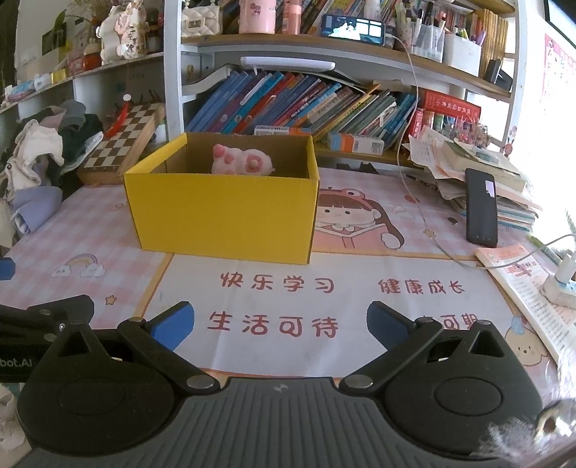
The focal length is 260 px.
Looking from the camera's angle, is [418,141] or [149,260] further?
[418,141]

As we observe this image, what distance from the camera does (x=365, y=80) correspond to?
690 millimetres

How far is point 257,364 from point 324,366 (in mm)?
62

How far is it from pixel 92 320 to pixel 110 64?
0.748 meters

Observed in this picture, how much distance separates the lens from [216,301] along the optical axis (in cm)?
29.3

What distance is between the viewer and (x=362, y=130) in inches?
26.63

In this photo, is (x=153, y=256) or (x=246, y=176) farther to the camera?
(x=153, y=256)

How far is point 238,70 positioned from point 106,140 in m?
0.401

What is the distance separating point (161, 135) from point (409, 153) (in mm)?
724

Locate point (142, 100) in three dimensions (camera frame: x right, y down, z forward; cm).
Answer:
(-49.2, -49.8, 78.3)

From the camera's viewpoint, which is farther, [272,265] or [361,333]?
[272,265]

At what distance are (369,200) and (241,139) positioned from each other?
0.277m

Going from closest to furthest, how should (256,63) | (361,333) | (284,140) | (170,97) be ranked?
(361,333), (284,140), (256,63), (170,97)

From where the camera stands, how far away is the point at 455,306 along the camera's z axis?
0.290m

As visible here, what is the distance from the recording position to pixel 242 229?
32.1 centimetres

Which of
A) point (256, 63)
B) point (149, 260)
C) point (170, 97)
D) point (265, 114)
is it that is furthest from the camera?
point (265, 114)

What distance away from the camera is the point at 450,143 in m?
0.541

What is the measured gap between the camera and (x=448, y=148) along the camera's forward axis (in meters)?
0.521

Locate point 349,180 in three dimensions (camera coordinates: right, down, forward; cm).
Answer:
(16.2, -13.6, 59.8)

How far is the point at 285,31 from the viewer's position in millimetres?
494

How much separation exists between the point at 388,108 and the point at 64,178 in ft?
2.818

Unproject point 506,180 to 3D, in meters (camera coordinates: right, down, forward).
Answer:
(0.512, -0.131, 0.433)

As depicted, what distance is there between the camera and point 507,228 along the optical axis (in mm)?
462
